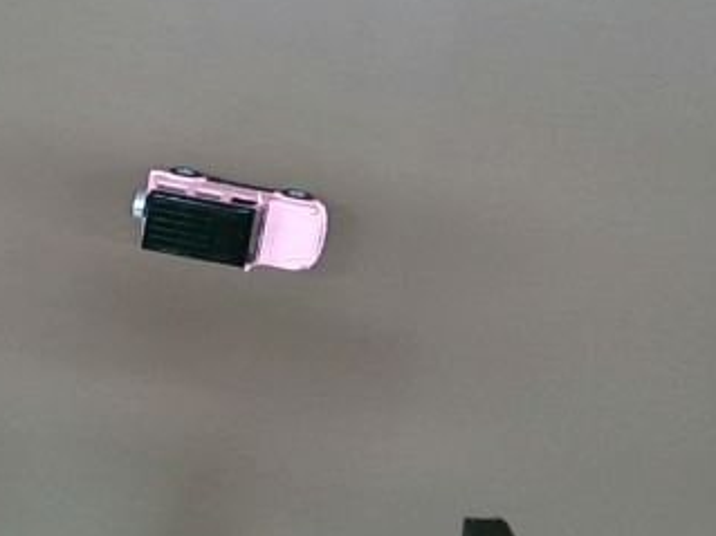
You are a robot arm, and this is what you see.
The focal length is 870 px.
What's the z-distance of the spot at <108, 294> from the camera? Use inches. 24.8
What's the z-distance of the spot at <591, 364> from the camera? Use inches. 26.4
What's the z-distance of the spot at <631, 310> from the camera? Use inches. 25.9
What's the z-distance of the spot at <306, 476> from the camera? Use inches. 27.1
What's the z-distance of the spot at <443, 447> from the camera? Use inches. 27.0
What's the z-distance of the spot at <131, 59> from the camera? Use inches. 22.7
